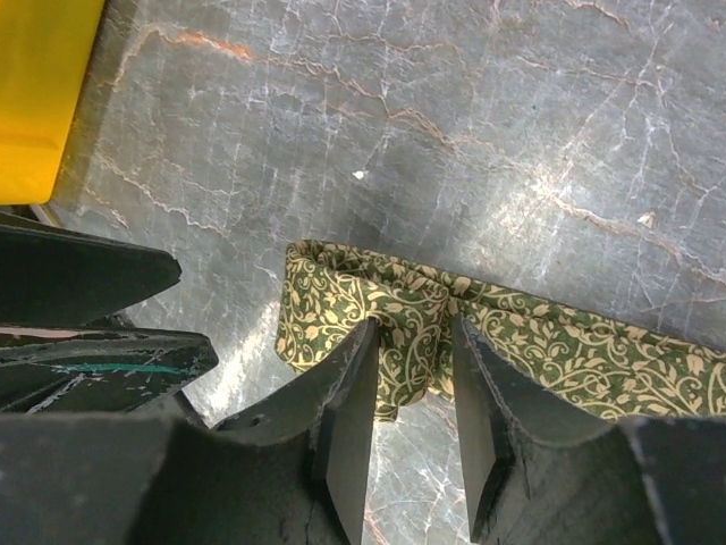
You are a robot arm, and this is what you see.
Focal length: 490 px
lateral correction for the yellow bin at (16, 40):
left
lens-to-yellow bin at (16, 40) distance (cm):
24.0
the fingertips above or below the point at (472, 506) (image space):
above
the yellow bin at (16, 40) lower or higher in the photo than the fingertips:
higher
